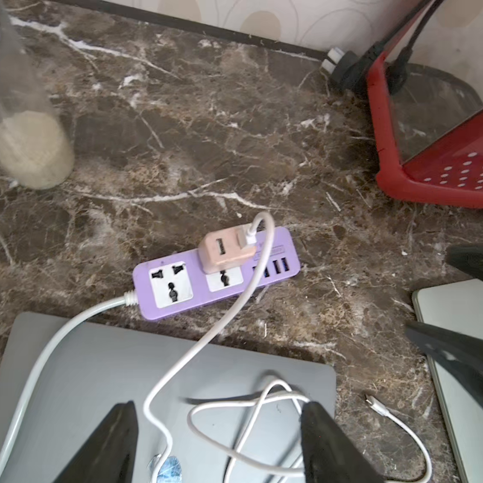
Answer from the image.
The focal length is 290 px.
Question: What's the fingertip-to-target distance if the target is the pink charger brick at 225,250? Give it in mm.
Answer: roughly 142 mm

